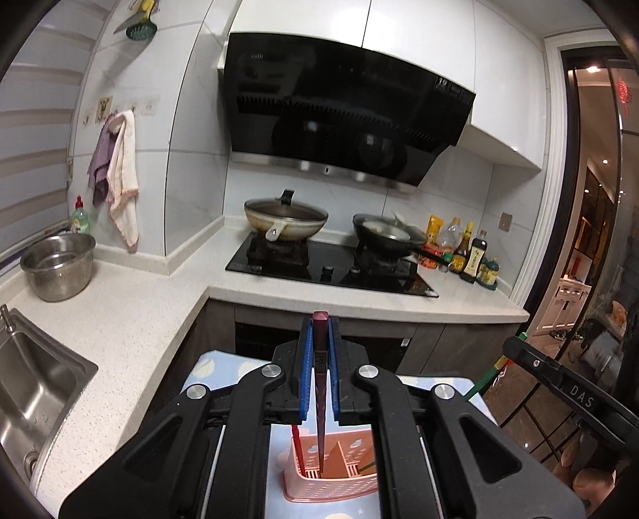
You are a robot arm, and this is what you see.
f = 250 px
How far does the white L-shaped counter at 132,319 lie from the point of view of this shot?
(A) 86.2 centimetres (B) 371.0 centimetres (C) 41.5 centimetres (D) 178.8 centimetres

C

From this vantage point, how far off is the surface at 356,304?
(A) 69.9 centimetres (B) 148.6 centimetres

A

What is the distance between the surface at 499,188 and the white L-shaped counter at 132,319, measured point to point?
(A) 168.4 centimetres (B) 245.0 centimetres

A

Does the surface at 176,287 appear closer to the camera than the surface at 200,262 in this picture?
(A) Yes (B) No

A

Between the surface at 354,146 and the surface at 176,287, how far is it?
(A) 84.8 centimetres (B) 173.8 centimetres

A

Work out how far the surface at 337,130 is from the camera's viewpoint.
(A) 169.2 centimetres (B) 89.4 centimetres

B

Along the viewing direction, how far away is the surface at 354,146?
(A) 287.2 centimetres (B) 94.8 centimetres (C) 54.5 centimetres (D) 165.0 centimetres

B

